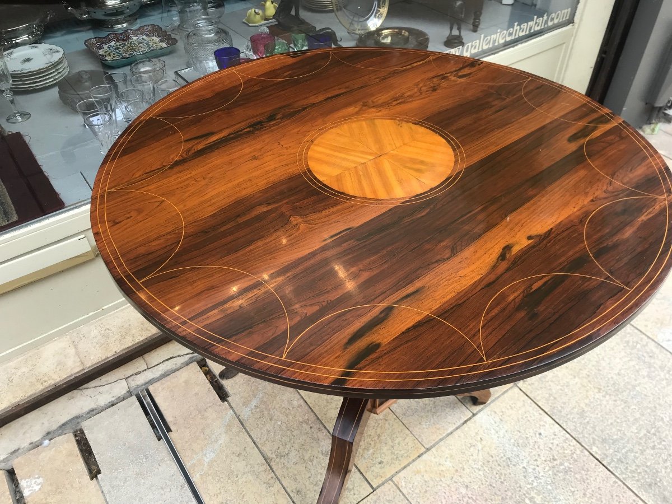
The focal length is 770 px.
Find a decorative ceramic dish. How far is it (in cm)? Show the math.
Location: (131, 45)
Endpoints: (91, 50), (177, 39)
Span in pixels = √((177 − 91)² + (50 − 39)²) = 87 px
Physical span ≈ 28.4 cm
Distance = focal length × physical span / span in pixels = 770 × 28.4 / 87 = 251.4 cm
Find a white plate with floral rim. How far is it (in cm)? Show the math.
Location: (32, 57)
Endpoints: (7, 61), (63, 51)
Span in pixels = √((63 − 7)² + (61 − 51)²) = 57 px
Physical span ≈ 17.8 cm
Distance = focal length × physical span / span in pixels = 770 × 17.8 / 57 = 240.5 cm
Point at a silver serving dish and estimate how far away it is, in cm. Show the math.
Location: (395, 38)
Endpoints: (358, 38), (429, 38)
Span in pixels = 429 − 358 = 71 px
Physical span ≈ 27.0 cm
Distance = focal length × physical span / span in pixels = 770 × 27.0 / 71 = 292.8 cm
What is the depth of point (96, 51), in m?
2.483
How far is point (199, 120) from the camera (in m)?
1.983
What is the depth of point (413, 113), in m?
2.019
